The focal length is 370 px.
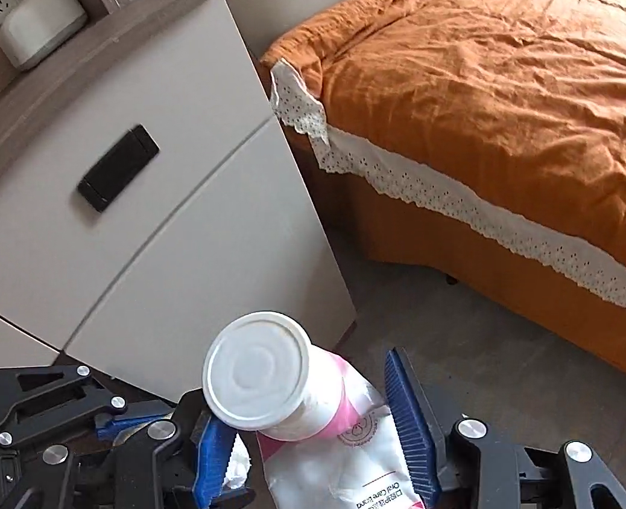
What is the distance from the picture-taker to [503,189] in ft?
1.46

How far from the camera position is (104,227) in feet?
0.93

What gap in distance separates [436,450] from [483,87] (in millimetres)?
534

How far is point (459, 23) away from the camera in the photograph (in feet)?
1.94

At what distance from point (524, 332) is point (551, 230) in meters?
0.43

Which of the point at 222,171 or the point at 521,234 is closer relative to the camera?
the point at 222,171

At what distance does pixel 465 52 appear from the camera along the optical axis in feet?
1.70

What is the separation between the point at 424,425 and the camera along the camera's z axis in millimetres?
76

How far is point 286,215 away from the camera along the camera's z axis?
47.5 cm

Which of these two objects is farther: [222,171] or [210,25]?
[222,171]

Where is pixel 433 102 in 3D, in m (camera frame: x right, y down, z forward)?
(0.173, -0.220, 0.483)

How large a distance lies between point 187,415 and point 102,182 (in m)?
0.25

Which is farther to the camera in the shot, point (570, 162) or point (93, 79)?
point (570, 162)

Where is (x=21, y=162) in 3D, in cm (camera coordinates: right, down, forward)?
(-20.9, -6.8, 20.0)

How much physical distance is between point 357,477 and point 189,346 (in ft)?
1.20

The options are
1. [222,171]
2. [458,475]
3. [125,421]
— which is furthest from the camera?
[222,171]

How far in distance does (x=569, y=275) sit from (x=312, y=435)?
51.9 cm

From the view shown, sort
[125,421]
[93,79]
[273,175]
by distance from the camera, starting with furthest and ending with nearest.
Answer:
1. [273,175]
2. [93,79]
3. [125,421]

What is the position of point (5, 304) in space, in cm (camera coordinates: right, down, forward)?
(-25.4, 3.7, 22.5)

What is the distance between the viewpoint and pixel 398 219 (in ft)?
2.21

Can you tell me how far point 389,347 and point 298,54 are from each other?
25.58 inches

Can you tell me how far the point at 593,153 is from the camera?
371 mm

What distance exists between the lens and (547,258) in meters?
0.47
